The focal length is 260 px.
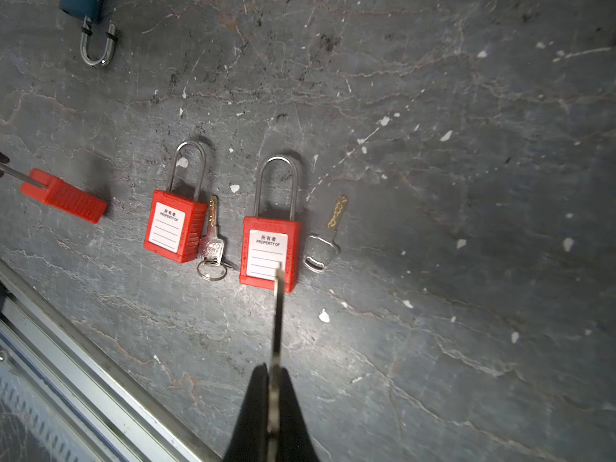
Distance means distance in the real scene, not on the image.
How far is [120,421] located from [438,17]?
0.40m

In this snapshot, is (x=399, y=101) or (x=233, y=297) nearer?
(x=399, y=101)

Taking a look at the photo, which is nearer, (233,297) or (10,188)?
(233,297)

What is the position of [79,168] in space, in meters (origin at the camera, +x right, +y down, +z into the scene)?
(-0.218, -0.056, 0.219)

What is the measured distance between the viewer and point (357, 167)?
0.18m

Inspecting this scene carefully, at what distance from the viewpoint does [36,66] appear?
0.727 ft

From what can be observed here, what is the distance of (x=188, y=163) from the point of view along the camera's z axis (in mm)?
201

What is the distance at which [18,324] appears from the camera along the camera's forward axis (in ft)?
0.80

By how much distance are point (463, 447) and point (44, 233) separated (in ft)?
1.29

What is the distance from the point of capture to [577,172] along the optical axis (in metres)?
0.17

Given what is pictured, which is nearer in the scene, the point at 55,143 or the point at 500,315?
the point at 500,315

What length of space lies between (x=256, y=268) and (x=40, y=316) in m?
0.26

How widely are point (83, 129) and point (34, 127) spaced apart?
0.07m

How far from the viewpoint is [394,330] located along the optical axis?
184 mm

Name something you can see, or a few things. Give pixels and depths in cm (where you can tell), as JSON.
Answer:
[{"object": "thin key", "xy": [278, 312]}, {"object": "ringed key", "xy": [211, 241], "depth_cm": 19.8}, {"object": "loose key", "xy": [320, 247], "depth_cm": 18.7}]

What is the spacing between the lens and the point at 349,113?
180 mm

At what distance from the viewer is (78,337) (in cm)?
23.5

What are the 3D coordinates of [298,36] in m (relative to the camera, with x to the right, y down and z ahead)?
(-0.008, -0.127, 0.182)
